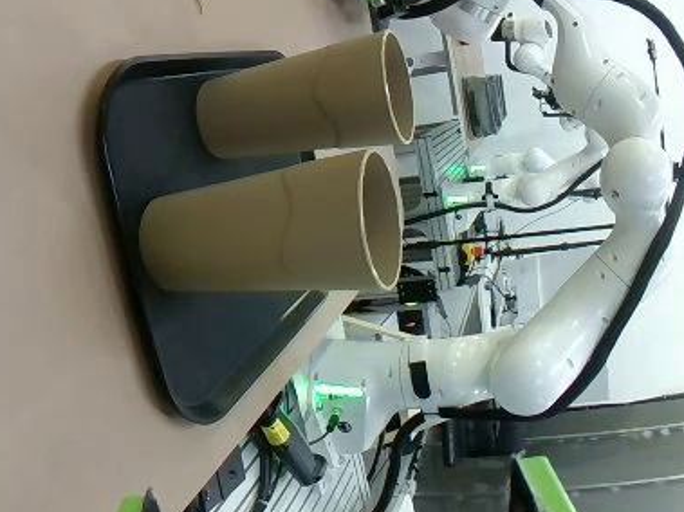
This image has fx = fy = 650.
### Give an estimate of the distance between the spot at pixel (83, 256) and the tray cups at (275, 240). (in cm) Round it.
My estimate is 11 centimetres.

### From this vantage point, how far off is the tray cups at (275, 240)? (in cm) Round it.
Close to 38 centimetres.

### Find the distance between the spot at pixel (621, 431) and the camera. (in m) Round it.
4.22 metres or so.

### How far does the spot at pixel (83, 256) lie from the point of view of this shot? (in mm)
Depth: 367 millimetres.

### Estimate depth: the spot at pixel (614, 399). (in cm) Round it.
About 376 centimetres.

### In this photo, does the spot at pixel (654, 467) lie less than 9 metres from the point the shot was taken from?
Yep.

